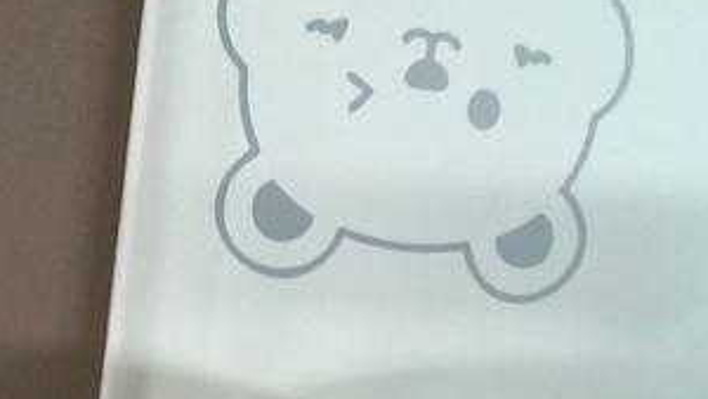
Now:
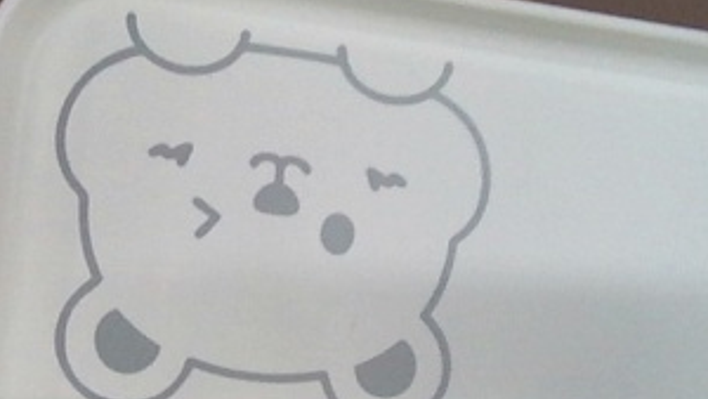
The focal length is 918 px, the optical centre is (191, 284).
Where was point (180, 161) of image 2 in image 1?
[336, 36]
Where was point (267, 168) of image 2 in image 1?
[419, 44]
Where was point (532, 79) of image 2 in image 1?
out of view
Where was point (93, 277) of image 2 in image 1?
[251, 149]
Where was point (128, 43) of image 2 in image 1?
out of view
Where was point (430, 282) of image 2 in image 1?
[570, 157]
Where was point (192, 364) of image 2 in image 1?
[343, 234]
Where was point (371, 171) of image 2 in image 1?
[519, 47]
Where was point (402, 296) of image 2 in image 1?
[543, 171]
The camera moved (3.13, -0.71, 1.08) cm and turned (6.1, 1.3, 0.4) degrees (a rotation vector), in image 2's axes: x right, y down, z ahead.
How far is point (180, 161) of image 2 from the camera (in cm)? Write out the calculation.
Match in image 1: (336, 36)
Lens distortion: small
With the camera's turn undone = (336, 36) rotated by (-6.1, -1.3, -0.4) degrees = (310, 138)
Parallax in x = 310 - 180 = 130 px
Pixels from centre = 310 - 191 = 119 px
Depth = (focal length * move right - pixels from centre * move ahead) / parallax = (918 * 3.13 - 119 * 1.08) / 130 = (2873.34 - 128.52) / 130 = 2744.82 / 130 = 21.1 cm
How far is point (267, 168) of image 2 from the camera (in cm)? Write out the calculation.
Match in image 1: (419, 44)
Lens distortion: small
With the camera's turn undone = (419, 44) rotated by (-6.1, -1.3, -0.4) degrees = (391, 145)
Parallax in x = 391 - 267 = 124 px
Pixels from centre = 391 - 191 = 200 px
Depth = (focal length * move right - pixels from centre * move ahead) / parallax = (918 * 3.13 - 200 * 1.08) / 124 = (2873.34 - 216) / 124 = 2657.34 / 124 = 21.4 cm
